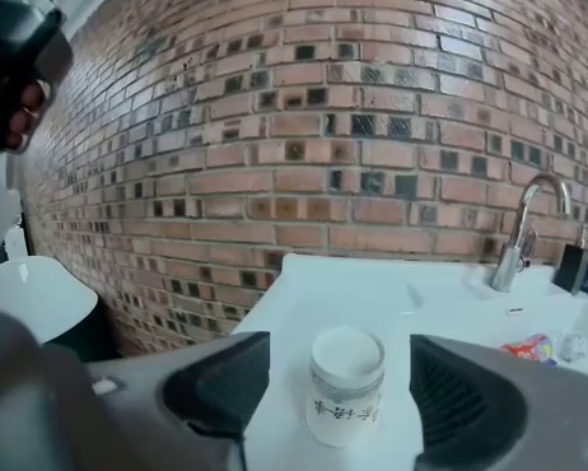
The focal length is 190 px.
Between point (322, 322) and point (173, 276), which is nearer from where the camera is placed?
point (322, 322)

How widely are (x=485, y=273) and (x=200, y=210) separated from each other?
726 mm

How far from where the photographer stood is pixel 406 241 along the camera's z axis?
37.0cm

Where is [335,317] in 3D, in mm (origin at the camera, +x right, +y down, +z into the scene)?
(67, 143, 311)

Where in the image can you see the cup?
(345, 386)

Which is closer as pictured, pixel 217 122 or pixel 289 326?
pixel 289 326

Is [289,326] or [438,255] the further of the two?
[438,255]

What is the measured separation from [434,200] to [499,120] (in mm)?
269

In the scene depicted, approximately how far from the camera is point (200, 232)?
51.4cm

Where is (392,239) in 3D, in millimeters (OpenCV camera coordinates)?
(212, 10, 379)

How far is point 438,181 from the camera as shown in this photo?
0.324 m

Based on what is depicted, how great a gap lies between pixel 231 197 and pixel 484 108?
0.634 meters

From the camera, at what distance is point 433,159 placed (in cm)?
31.8

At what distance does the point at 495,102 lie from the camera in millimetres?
235

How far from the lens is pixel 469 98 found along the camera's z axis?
25.9cm

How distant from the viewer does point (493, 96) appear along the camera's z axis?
0.233m

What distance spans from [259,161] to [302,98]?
167 millimetres

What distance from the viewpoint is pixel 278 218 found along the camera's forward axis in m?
0.443
